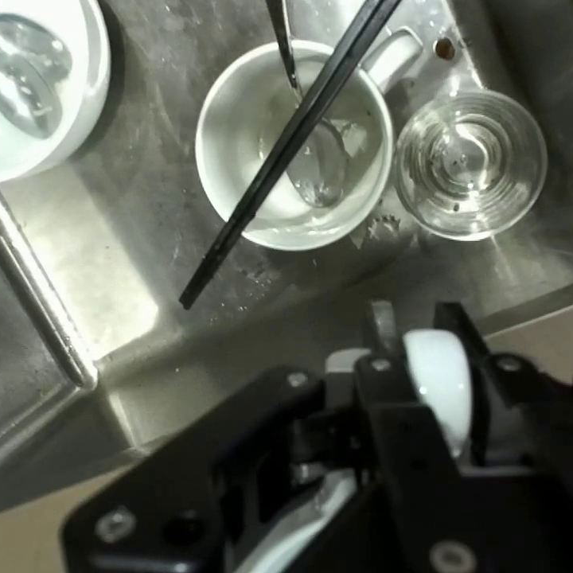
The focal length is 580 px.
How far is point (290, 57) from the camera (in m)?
0.302
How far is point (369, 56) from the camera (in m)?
0.299
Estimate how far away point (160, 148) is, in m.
0.420
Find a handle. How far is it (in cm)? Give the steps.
Pixel: (440, 386)
Endpoints: (428, 329), (461, 452)
Size in the image = sqrt((461 - 428)^2 + (452 - 329)^2) = 127 px
True size: about 3.0 cm
Depth = focal length * true size / size in the image = 580 * 3.0 / 127 = 13.7 cm
